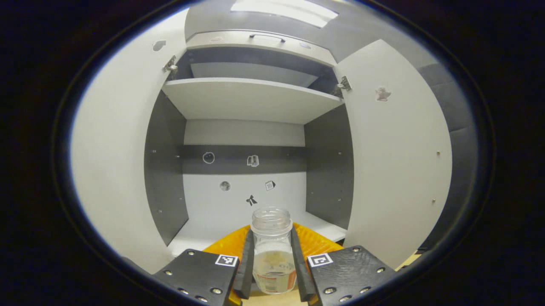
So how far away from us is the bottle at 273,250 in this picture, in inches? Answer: 4in.
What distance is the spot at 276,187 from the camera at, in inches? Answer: 21in.
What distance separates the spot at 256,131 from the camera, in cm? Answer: 54cm.
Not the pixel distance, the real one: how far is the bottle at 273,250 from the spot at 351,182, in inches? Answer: 13in.
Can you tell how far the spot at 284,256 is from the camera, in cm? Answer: 9cm.
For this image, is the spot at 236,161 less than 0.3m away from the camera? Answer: No.
